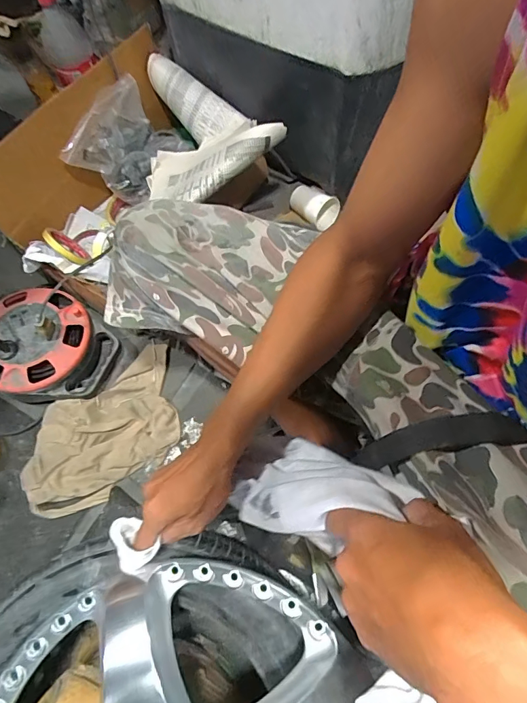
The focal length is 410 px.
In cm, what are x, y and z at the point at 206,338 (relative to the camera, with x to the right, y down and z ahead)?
(-6.4, -1.5, 46.5)

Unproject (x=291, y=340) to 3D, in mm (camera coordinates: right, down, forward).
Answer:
(26, -10, 380)

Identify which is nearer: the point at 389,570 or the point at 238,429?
the point at 389,570

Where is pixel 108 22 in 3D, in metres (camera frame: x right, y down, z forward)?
(-0.282, -0.597, 0.755)

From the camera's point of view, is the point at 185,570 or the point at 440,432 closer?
the point at 440,432

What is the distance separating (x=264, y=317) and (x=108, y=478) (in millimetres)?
459

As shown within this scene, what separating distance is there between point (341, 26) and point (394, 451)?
56.6cm

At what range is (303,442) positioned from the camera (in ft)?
1.43

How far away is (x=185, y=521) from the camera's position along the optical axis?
0.41 m

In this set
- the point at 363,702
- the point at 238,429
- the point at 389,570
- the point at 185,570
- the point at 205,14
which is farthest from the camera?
the point at 205,14

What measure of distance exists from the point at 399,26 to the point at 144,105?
18.77 inches

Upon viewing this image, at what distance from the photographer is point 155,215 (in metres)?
0.43

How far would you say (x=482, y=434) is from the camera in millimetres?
307

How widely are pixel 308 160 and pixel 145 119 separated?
0.33 m

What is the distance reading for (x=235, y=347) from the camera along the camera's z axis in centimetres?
46.7

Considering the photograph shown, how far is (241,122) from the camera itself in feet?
2.63

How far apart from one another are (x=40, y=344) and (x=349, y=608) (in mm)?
665

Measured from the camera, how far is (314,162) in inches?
32.56

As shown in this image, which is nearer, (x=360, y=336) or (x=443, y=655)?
(x=443, y=655)

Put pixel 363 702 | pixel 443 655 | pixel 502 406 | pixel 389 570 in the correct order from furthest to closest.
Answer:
1. pixel 502 406
2. pixel 363 702
3. pixel 389 570
4. pixel 443 655

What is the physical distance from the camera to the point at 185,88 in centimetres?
81.1

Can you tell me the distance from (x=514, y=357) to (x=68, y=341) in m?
0.69

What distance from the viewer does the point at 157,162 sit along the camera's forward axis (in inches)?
31.82
